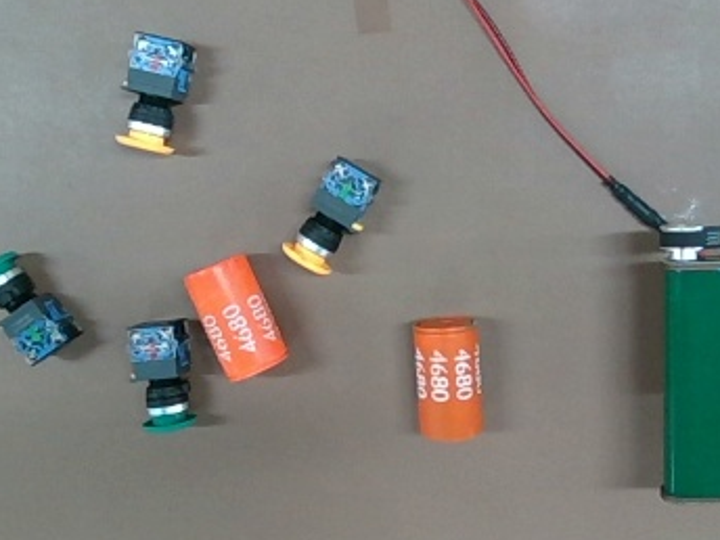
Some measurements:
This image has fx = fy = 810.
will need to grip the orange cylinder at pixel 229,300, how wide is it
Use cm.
4.4 cm
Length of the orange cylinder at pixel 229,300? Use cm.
7.9 cm
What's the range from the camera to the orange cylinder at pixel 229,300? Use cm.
55.3 cm
